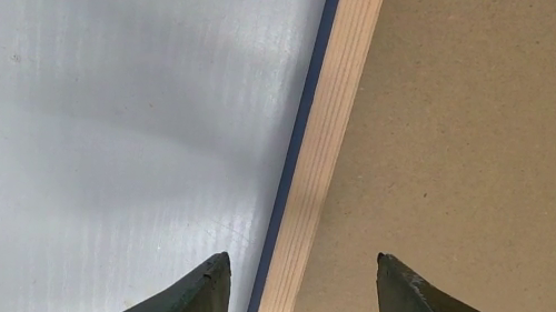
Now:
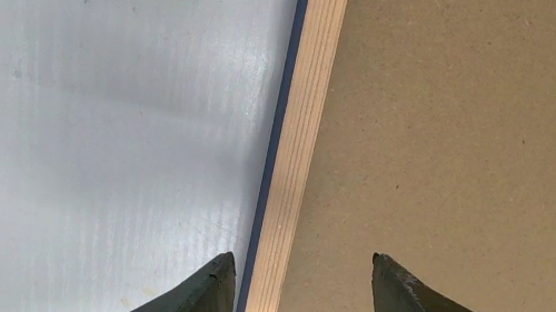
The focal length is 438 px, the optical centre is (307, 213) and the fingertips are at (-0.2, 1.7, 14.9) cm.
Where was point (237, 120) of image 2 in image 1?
[254, 117]
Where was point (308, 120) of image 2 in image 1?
[334, 120]
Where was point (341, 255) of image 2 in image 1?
[360, 265]
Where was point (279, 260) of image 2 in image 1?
[295, 268]
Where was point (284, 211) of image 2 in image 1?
[303, 217]
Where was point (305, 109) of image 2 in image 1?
[332, 108]
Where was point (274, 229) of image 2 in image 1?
[291, 235]
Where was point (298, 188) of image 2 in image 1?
[319, 193]
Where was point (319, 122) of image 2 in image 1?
[346, 123]
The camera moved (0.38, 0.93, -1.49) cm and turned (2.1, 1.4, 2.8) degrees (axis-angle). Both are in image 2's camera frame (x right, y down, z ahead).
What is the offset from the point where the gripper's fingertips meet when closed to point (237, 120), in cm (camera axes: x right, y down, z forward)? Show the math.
Same point in image 1: (254, 117)
Lens distortion: small
With the camera's turn undone = (254, 117) rotated by (-2.1, -1.4, -2.8) degrees = (239, 136)
Shift in y = 136 − 120 = 16 px
Pixels from centre = 136 − 213 = -77 px
Depth = (focal length × move down − pixels from centre × move ahead) ÷ shift = (438 × 0.93 − (-77) × (-1.49)) ÷ 16 = (407.34 − 114.73) ÷ 16 = 292.61 ÷ 16 = 18.3 cm
Right of the camera = (x − centre x) × depth ÷ focal length = (237 − 307) × 18.3 ÷ 438 = -2.9 cm
Down from the camera = (y − centre y) × depth ÷ focal length = (120 − 213) × 18.3 ÷ 438 = -3.9 cm
Offset = (right, down, depth) − fingertips = (-2.9, -3.9, 18.3) − (-0.2, 1.7, 14.9) = (-2.7, -5.6, 3.4) cm
Would closing now pinch that exact spot? no
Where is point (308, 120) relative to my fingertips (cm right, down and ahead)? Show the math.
Same point in image 1: (334, 120)
Lens distortion: small
With the camera's turn undone = (334, 120) rotated by (-2.1, -1.4, -2.8) degrees = (319, 136)
Shift in y = 136 − 120 = 16 px
Pixels from centre = 136 − 213 = -77 px
Depth = (focal length × move down − pixels from centre × move ahead) ÷ shift = (438 × 0.93 − (-77) × (-1.49)) ÷ 16 = (407.34 − 114.73) ÷ 16 = 292.61 ÷ 16 = 18.3 cm
Right of the camera = (x − centre x) × depth ÷ focal length = (308 − 307) × 18.3 ÷ 438 = 0.0 cm
Down from the camera = (y − centre y) × depth ÷ focal length = (120 − 213) × 18.3 ÷ 438 = -3.9 cm
Offset = (right, down, depth) − fingertips = (0.0, -3.9, 18.3) − (-0.2, 1.7, 14.9) = (0.2, -5.6, 3.4) cm
Would closing now pinch that exact spot? no
